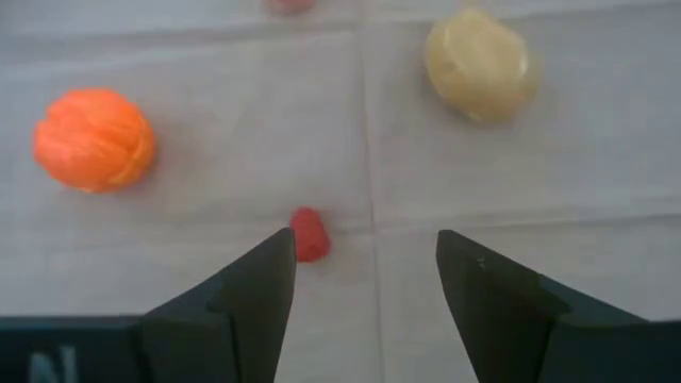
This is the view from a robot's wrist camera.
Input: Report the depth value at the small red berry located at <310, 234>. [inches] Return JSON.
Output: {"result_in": 6.5}
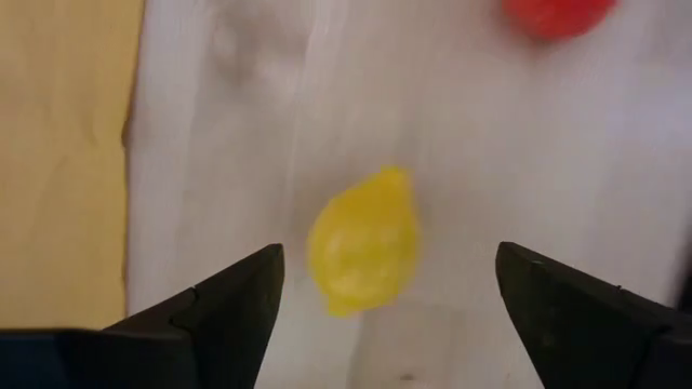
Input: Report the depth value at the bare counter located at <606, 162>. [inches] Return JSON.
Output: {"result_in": 5.3}
